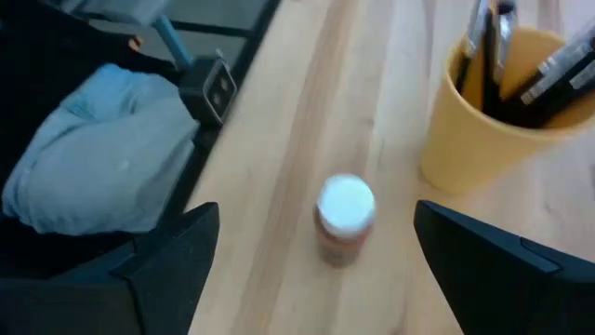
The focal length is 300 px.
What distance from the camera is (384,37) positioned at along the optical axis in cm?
33.5

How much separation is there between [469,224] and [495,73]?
0.151m

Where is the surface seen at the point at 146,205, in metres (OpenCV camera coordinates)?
(-0.203, 0.052, 0.408)

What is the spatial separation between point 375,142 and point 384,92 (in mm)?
60

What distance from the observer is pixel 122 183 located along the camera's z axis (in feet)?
1.282

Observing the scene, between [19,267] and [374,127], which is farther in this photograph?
[19,267]

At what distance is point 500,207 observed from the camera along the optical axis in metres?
0.237

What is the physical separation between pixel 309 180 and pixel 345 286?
8.9cm

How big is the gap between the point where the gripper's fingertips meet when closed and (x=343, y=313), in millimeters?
136

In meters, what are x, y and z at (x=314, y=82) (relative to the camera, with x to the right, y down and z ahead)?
(0.019, -0.087, 0.313)

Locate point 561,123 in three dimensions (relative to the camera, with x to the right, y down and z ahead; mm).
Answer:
(150, -24, 170)

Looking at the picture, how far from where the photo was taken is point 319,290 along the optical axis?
0.724 ft

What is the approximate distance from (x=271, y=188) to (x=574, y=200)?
24.1cm

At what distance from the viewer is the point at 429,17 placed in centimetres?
34.5

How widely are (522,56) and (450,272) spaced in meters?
0.169

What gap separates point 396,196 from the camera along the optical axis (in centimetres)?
24.9

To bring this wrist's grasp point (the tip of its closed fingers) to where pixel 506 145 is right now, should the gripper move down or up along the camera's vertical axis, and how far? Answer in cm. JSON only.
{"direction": "up", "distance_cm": 3.0}

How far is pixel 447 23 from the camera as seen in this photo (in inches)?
13.29

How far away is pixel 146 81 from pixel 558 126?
55.5cm

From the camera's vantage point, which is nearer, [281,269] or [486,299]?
[486,299]

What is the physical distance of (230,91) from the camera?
0.288m

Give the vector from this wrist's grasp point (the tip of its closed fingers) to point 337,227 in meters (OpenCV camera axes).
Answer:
(0.009, 0.010, 0.034)

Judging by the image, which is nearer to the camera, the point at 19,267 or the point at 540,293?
the point at 540,293

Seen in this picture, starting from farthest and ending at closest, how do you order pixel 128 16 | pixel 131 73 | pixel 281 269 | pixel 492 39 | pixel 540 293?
pixel 131 73 > pixel 128 16 > pixel 281 269 > pixel 492 39 > pixel 540 293

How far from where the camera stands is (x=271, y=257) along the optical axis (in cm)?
23.5

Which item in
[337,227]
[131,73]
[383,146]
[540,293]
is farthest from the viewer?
[131,73]

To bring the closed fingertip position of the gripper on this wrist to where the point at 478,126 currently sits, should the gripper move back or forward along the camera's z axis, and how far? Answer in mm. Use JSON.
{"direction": "forward", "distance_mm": 51}
